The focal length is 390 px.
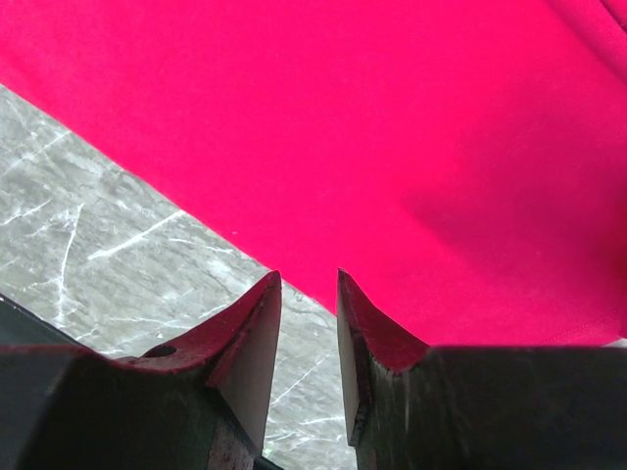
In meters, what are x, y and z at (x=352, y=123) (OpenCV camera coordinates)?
(0.016, -0.057, 0.201)

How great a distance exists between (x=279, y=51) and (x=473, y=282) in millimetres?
173

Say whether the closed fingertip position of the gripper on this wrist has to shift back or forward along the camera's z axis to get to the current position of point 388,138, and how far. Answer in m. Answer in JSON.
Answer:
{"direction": "forward", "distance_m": 0.053}

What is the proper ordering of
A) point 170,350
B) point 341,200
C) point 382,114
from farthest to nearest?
point 341,200, point 382,114, point 170,350

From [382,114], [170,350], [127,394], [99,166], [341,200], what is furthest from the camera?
[99,166]

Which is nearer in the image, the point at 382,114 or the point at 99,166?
the point at 382,114

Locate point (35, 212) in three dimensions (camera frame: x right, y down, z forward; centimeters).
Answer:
(-20.7, -1.5, 27.6)

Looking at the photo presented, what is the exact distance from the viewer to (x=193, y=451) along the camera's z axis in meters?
0.060

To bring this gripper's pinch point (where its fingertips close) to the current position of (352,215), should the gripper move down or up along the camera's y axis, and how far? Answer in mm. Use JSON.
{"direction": "up", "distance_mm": 29}

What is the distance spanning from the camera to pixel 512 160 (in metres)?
0.196

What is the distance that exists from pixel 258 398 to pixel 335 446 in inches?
11.77

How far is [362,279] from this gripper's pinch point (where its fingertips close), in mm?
107

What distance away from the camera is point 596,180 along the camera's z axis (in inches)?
7.62

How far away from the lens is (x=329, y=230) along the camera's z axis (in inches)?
9.31

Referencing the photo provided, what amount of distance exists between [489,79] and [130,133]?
0.651ft

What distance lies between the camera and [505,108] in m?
0.184

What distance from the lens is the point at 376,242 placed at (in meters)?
0.235

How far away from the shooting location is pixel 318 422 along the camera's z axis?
340 mm

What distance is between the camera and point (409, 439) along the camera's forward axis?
41 millimetres

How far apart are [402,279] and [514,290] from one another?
68 millimetres

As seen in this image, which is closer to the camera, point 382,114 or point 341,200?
point 382,114

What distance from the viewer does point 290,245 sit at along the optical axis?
9.74 inches

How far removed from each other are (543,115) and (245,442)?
18.8cm

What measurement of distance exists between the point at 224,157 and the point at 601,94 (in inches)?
7.56

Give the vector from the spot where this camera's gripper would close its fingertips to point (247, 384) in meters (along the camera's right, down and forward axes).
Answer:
(-0.011, 0.016, -0.063)

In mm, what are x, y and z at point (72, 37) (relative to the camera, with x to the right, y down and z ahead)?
(-133, -105, 204)

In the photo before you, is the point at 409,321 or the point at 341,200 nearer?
the point at 341,200
